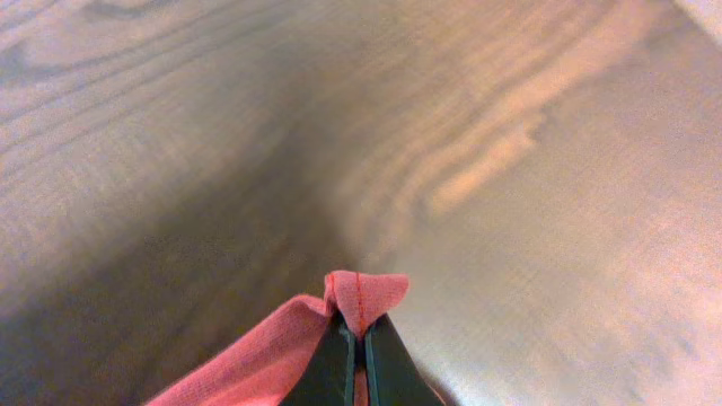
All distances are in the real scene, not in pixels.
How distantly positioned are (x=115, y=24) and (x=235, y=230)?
18.3 centimetres

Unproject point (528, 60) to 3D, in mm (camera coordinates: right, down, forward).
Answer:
(131, -108, 279)

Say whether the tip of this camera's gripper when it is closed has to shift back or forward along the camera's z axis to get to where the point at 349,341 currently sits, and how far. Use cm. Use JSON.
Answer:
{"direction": "back", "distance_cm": 2.2}

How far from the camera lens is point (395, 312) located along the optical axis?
0.244 m

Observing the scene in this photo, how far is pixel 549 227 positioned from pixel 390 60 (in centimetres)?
16.8

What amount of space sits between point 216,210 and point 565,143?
25.7cm

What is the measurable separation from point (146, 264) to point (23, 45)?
7.42 inches

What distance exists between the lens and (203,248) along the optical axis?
248mm

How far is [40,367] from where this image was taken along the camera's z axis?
0.232 metres

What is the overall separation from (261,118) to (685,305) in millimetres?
326

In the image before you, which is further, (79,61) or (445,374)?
(79,61)

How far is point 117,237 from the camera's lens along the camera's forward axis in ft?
0.811

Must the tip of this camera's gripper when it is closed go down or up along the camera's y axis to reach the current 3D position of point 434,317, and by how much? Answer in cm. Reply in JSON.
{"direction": "down", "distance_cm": 4.3}

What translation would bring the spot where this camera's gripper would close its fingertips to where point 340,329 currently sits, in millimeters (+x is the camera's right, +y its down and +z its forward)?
(-4, -8, -17)

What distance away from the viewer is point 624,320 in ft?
0.818

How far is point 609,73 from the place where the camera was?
280 millimetres

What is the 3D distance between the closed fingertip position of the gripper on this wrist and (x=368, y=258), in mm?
156

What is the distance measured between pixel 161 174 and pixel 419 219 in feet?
0.600

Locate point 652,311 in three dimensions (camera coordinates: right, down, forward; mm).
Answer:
(204, 77, 251)

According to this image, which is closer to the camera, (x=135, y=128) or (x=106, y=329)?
(x=106, y=329)

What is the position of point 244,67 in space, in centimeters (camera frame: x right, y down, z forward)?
(-8.4, -10.0, 27.0)

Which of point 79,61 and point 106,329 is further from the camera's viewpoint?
point 79,61

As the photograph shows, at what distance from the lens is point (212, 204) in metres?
0.253

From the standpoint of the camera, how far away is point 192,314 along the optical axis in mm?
241

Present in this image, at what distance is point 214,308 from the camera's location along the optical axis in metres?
0.242
